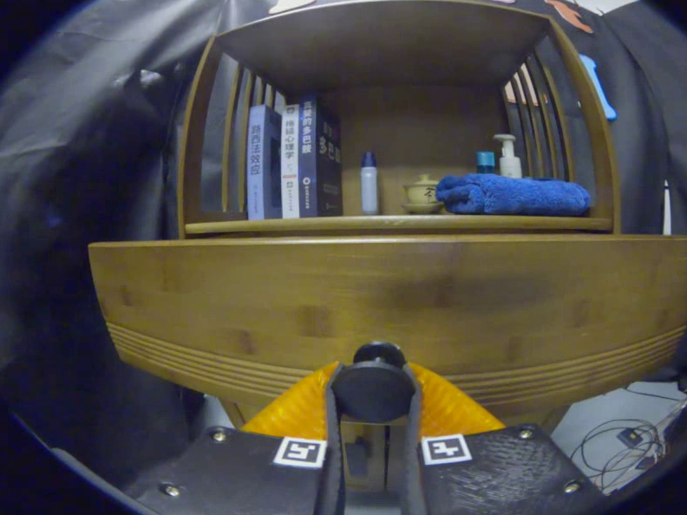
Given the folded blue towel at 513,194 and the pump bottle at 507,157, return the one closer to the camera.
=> the folded blue towel
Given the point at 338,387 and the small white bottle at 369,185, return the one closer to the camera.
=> the point at 338,387
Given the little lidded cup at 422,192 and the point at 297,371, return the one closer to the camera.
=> the point at 297,371
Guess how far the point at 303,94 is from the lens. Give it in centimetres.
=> approximately 59.9 centimetres
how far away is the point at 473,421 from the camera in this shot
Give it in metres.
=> approximately 0.079 metres
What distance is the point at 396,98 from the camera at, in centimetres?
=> approximately 56.5 centimetres
